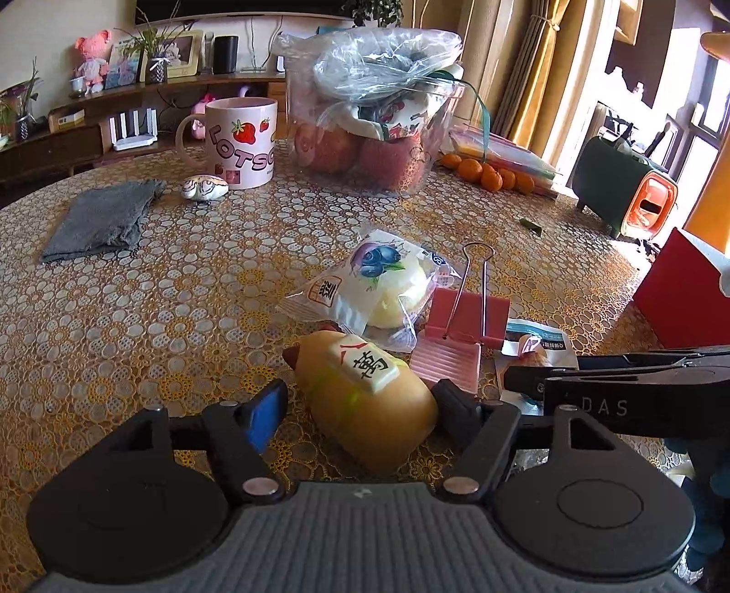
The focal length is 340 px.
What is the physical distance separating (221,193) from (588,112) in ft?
6.040

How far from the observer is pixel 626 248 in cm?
44.6

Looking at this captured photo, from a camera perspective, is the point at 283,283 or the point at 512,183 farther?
the point at 512,183

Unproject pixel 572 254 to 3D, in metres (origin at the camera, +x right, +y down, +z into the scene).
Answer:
(0.266, -0.063, 0.368)

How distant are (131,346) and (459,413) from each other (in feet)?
0.620

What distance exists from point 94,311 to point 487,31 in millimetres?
1837

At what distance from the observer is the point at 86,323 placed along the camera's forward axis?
18.1 cm

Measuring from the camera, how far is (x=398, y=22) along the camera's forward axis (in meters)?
1.230

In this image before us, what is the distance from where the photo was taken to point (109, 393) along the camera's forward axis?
15.1 cm

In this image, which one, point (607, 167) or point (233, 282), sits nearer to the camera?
point (233, 282)

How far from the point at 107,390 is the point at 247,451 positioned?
0.473 ft

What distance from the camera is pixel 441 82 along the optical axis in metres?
0.332

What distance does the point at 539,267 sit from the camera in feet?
1.065

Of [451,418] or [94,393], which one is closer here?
[451,418]

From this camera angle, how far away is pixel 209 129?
0.300 m

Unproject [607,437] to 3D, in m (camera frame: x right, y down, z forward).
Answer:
(0.064, 0.035, 0.066)

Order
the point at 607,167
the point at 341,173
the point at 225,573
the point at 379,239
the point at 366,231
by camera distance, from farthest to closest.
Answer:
the point at 607,167, the point at 341,173, the point at 366,231, the point at 379,239, the point at 225,573

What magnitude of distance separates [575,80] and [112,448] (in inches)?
75.25

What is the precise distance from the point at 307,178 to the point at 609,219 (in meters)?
0.483

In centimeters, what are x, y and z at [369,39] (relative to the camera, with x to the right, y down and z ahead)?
(1.0, -29.0, 29.2)

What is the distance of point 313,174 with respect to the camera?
38.6 cm

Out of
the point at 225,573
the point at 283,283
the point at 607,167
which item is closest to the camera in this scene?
the point at 225,573

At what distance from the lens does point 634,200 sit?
394 mm
